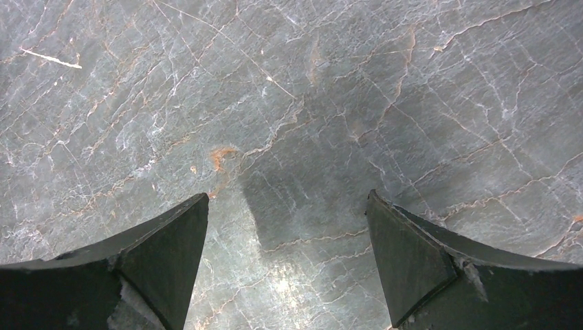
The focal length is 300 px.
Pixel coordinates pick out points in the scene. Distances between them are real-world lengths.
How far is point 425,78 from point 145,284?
146 millimetres

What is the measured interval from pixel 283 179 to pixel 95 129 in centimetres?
14.6

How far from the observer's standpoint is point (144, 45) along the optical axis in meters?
0.198

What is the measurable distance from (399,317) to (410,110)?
9.5cm

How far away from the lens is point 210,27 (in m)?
0.183

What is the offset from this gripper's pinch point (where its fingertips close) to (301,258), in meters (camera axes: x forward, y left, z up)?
(0.015, -0.008, -0.035)

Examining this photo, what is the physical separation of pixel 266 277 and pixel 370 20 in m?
0.151

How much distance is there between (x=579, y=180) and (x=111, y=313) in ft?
0.587

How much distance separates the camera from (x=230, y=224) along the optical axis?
178mm

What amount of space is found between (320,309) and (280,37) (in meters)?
0.153

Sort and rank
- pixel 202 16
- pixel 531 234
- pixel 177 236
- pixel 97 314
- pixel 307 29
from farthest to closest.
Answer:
1. pixel 202 16
2. pixel 307 29
3. pixel 531 234
4. pixel 177 236
5. pixel 97 314

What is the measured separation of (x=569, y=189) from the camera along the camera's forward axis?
12.9cm

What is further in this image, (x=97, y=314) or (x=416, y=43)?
(x=416, y=43)

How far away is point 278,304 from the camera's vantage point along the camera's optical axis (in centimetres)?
16.8

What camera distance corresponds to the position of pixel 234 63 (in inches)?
7.00

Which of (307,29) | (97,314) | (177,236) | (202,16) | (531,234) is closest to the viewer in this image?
(97,314)

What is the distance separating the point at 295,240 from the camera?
0.543ft

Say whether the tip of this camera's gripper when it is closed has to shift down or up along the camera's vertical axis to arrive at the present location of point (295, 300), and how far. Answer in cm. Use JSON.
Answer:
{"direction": "down", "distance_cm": 5.8}

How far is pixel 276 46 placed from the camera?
0.170 m

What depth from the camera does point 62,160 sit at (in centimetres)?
22.1

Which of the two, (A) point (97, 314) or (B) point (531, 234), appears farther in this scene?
(B) point (531, 234)

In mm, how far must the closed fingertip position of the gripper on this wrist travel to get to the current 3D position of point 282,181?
20

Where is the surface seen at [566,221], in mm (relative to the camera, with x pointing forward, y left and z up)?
(129, -121, -24)

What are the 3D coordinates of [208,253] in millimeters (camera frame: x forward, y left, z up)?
(182, 50, -53)

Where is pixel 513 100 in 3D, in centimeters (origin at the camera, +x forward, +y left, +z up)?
(13.5, -10.2, 3.0)

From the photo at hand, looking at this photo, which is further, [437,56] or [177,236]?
[437,56]

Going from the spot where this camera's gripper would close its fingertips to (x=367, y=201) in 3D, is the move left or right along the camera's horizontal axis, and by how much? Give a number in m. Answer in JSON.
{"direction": "right", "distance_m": 0.042}
